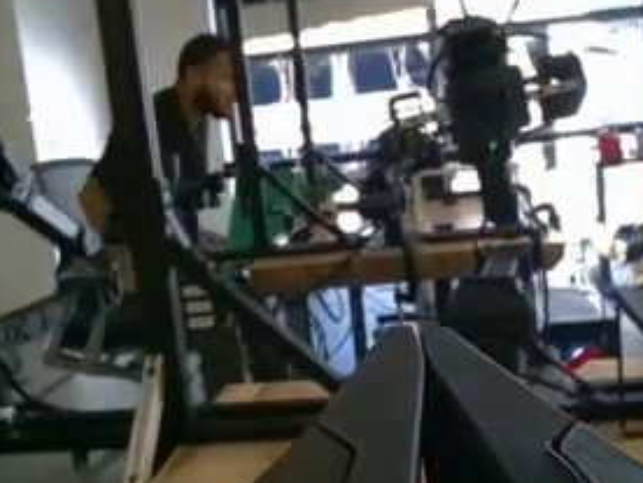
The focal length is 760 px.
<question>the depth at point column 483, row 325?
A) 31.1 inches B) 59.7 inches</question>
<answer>A</answer>
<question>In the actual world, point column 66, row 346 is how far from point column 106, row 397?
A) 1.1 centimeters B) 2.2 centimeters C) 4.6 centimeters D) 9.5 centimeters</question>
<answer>D</answer>
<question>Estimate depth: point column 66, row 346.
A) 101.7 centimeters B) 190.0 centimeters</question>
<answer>A</answer>
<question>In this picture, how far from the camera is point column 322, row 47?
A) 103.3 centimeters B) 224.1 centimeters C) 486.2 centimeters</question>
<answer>C</answer>
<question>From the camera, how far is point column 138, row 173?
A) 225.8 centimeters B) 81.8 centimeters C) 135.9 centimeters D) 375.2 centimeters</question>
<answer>B</answer>
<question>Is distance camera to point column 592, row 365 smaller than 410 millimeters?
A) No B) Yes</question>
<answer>A</answer>
